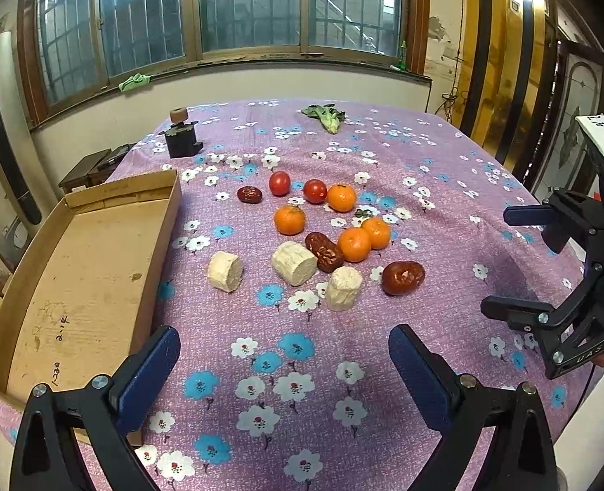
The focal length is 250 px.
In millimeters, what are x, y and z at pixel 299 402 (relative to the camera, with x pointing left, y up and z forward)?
(0, -107, 150)

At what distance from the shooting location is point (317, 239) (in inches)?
9.46

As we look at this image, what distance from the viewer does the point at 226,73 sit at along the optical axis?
111.0 cm

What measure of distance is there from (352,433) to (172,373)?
138mm

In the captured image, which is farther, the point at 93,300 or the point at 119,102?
the point at 119,102

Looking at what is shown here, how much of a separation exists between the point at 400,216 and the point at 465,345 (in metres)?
0.182

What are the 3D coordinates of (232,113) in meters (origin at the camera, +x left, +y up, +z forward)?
(0.183, 0.364, 0.612)

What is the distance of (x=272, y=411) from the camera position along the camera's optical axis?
0.145 meters

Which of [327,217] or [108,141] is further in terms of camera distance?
[108,141]

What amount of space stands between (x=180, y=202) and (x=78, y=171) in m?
1.422

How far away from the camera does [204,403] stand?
0.145m

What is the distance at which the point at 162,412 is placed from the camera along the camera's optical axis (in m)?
0.132

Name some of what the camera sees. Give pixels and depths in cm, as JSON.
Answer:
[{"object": "empty cardboard tray", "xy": [69, 272], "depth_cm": 20.0}, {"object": "largest date", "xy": [402, 277], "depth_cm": 20.9}, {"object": "wooden knob", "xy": [179, 115], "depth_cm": 37.1}]

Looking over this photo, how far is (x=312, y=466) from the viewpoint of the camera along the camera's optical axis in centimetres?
11.5

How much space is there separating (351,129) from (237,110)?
329 millimetres

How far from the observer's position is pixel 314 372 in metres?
0.168

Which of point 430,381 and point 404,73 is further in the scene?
point 404,73

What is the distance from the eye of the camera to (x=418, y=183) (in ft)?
1.100
